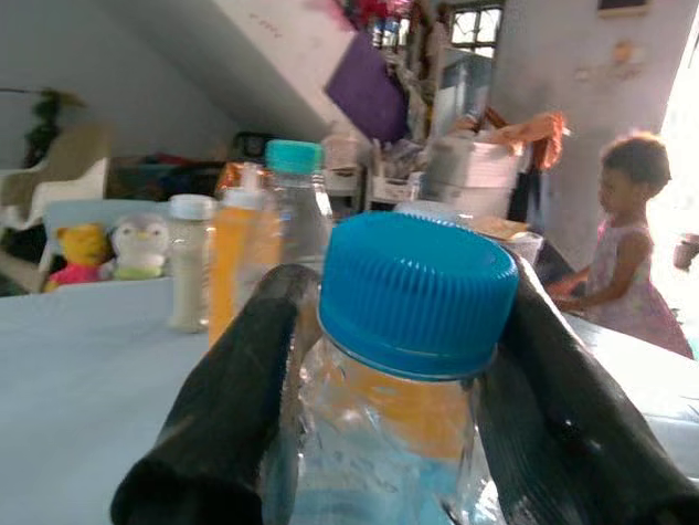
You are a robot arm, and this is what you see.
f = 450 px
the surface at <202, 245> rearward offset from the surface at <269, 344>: 0.354 m.
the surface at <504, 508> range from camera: 0.078 m.
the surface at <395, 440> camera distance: 0.077 m.
